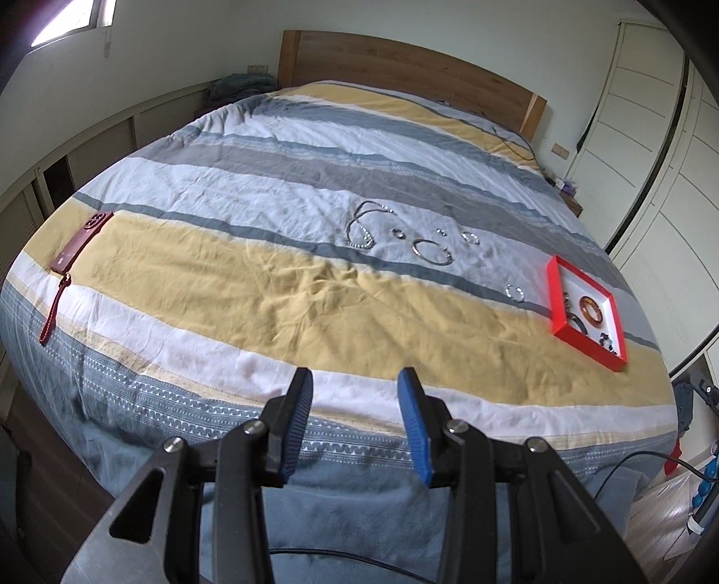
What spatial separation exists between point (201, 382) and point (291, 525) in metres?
0.159

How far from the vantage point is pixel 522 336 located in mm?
357

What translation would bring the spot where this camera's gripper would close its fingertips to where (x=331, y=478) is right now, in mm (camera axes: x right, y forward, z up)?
(-19, 62, -109)

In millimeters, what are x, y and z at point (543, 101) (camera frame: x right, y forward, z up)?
(1308, 1190, 1404)

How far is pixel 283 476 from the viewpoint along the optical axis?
0.204ft

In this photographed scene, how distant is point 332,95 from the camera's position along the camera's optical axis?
1.167 meters

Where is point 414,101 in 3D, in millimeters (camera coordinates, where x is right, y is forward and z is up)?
(327, 1227, 1132)

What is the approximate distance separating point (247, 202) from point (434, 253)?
0.333 meters

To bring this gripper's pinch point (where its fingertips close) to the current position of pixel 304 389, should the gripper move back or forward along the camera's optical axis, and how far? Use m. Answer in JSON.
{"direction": "back", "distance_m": 0.028}

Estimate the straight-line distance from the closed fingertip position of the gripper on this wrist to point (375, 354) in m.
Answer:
0.164

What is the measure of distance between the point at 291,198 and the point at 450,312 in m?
0.336

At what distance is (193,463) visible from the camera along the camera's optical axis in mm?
60

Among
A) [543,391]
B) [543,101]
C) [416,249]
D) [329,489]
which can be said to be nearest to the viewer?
[329,489]

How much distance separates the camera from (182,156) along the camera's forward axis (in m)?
0.528

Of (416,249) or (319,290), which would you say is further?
(416,249)

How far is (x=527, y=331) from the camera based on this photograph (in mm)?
371

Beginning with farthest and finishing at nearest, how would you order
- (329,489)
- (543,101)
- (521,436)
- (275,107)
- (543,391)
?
(543,101), (275,107), (543,391), (521,436), (329,489)

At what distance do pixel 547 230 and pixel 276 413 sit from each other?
2.722 feet

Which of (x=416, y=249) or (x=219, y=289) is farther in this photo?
(x=416, y=249)

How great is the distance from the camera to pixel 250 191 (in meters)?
0.462

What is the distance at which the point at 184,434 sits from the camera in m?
0.187

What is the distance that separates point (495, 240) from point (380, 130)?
2.292 feet

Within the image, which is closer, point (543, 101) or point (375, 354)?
point (375, 354)

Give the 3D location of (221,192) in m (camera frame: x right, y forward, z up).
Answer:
(-0.250, 0.443, 0.204)

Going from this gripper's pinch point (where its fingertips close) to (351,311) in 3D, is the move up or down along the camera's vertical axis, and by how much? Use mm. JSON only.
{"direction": "up", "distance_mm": 24}

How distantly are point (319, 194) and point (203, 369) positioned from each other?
14.92 inches

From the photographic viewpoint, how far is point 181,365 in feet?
0.786
